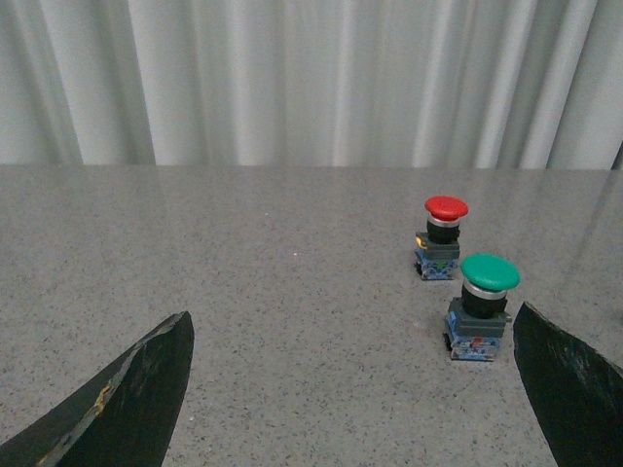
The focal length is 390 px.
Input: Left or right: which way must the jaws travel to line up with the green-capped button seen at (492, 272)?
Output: right
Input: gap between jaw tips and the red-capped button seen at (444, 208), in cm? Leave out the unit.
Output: 27.1
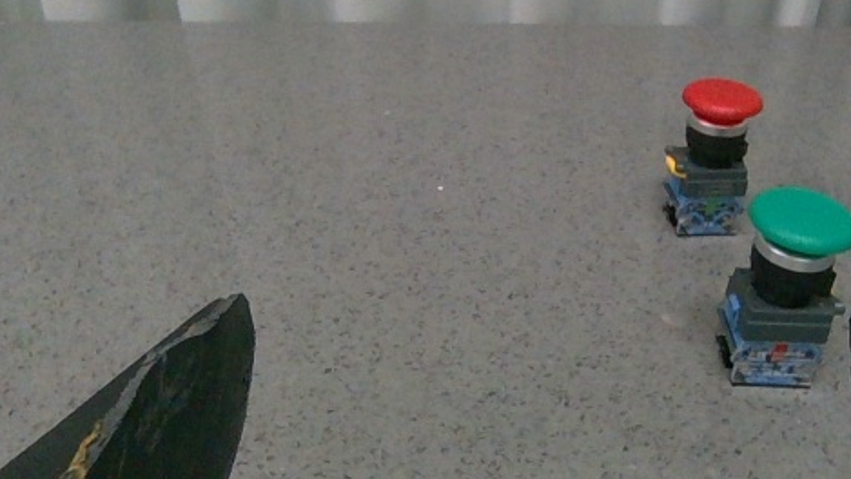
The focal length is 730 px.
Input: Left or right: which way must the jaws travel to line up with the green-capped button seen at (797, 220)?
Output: right
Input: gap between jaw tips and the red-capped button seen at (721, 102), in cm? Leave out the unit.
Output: 27.0
